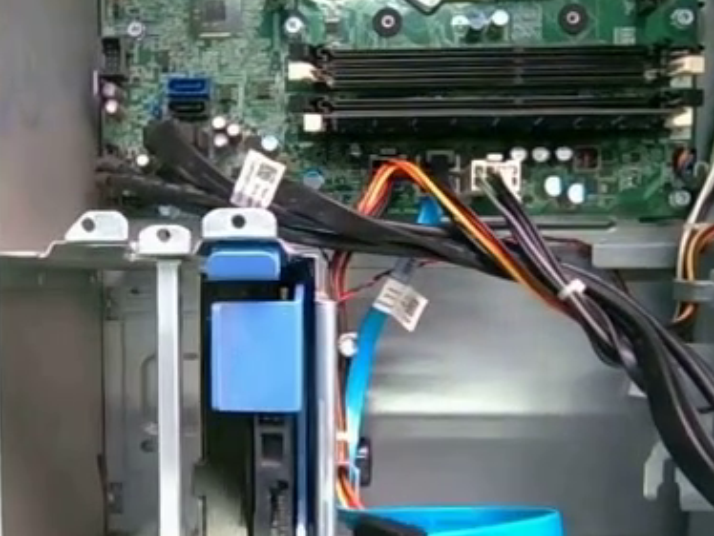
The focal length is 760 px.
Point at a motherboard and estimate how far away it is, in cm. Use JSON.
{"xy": [468, 18], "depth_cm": 30.6}
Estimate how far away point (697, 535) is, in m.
0.304
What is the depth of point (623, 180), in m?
0.307
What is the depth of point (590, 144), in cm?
30.5
